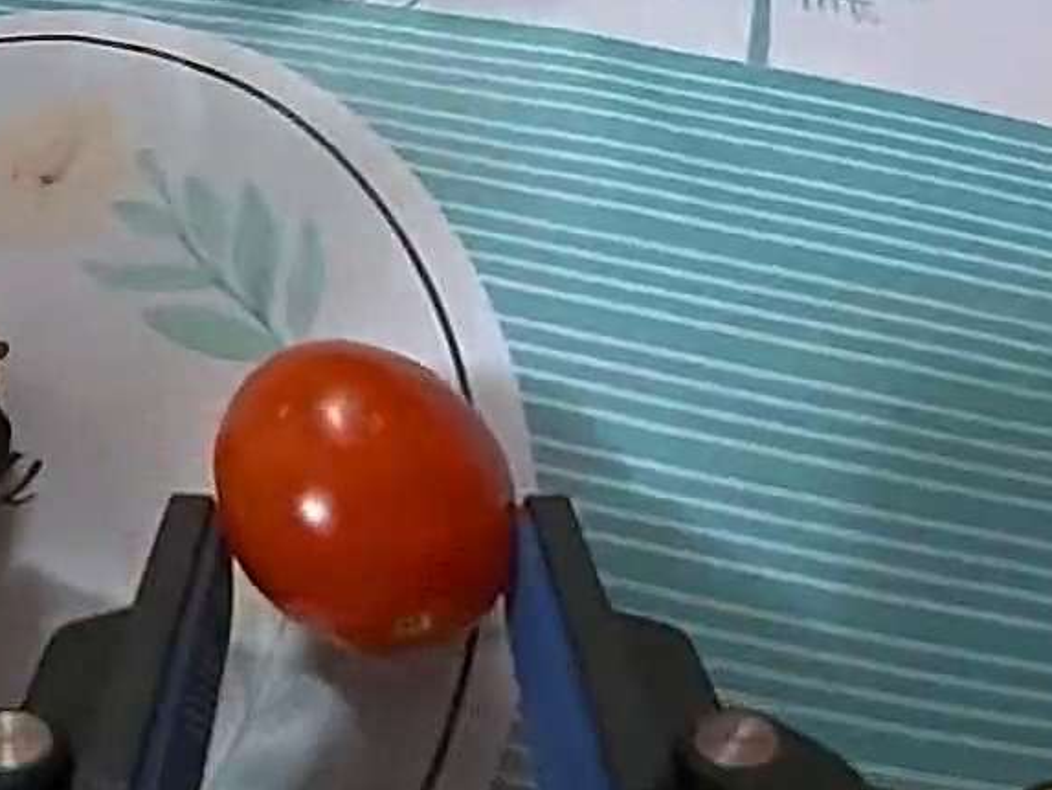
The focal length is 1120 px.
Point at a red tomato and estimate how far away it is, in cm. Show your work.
Position in the image: (362, 524)
Edges: (364, 344), (364, 653)
Span in pixels = 653 − 344 = 309 px
True span ≈ 3.3 cm
Depth = focal length × true span / span in pixels = 1120 × 3.3 / 309 = 12.0 cm
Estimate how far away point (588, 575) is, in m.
0.10
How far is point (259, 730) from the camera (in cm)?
13.2
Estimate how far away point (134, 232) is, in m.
0.18
